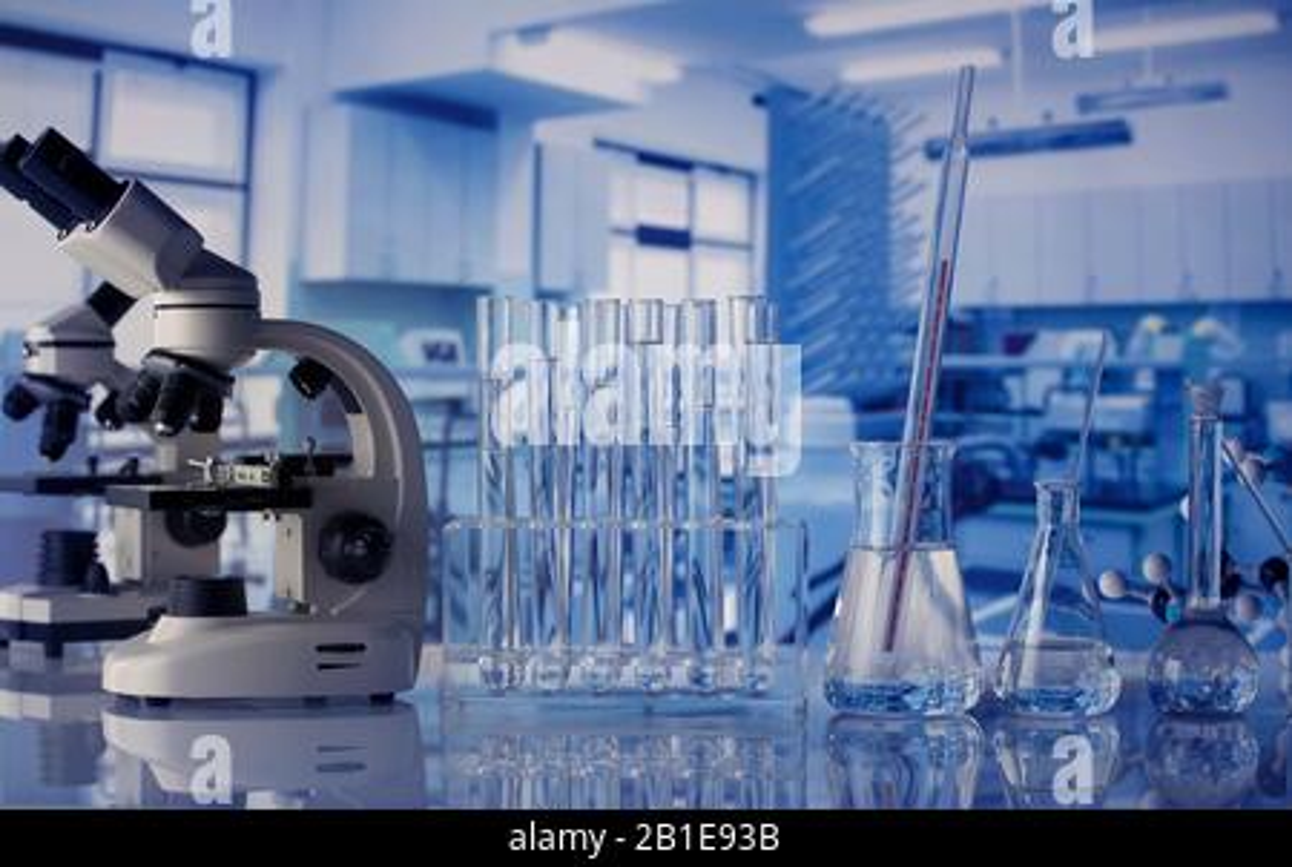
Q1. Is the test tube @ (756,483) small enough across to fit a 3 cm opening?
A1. yes

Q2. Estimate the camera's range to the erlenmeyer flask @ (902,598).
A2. 111.2 cm

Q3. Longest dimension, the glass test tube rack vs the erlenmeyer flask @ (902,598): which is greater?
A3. the glass test tube rack

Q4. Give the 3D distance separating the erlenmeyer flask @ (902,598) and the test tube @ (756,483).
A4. 9.6 cm

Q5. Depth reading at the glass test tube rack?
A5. 113.9 cm

